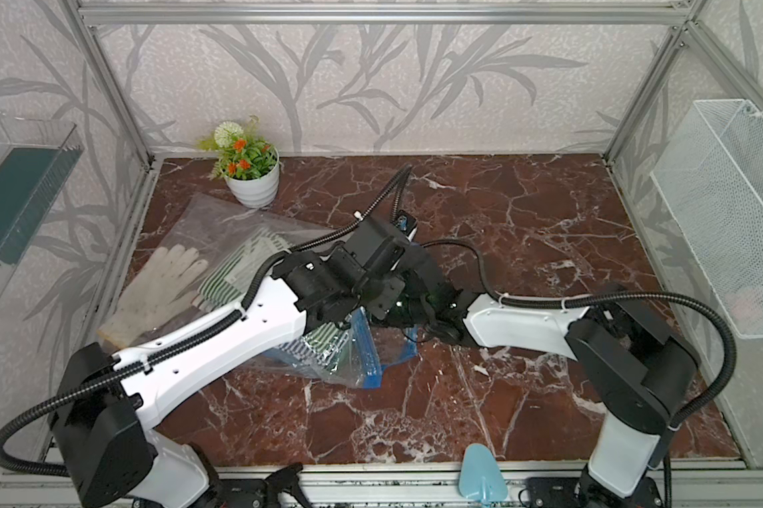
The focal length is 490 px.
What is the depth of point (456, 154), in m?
1.255
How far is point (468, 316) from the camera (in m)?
0.658
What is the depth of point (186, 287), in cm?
98.6
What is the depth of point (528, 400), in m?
0.857
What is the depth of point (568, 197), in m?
1.155
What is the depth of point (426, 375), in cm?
88.7
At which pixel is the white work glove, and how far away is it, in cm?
(169, 270), 101.6 cm
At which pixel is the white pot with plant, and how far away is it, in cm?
(248, 162), 100.4 cm
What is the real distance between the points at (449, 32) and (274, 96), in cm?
41.5
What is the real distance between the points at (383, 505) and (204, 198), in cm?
72.7
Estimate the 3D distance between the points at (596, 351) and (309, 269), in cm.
30.5
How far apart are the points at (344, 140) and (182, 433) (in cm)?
73.4
